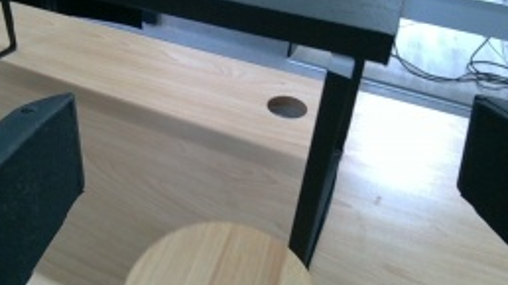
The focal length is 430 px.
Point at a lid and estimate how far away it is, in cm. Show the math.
Position in the image: (219, 276)
Edges: (128, 273), (308, 273)
Size in the image = 308 − 128 = 180 px
True size ≈ 6.4 cm
Distance from the camera = focal length × true size / size in the image = 430 × 6.4 / 180 = 15.3 cm
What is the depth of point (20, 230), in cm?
7.2
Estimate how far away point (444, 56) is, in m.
2.12
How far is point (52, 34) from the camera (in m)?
0.65
